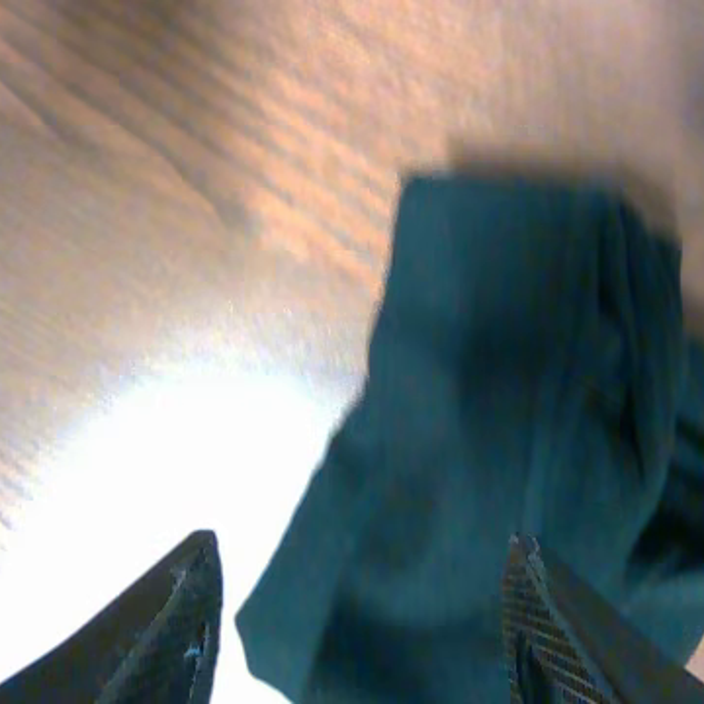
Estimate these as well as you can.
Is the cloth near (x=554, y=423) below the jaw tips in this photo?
no

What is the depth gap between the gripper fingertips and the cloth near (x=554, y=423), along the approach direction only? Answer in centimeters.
approximately 14 centimeters

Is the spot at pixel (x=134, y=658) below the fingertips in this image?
yes

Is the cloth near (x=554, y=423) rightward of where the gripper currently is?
yes

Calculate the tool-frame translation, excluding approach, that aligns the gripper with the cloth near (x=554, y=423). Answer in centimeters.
right by 7 centimeters, down by 6 centimeters

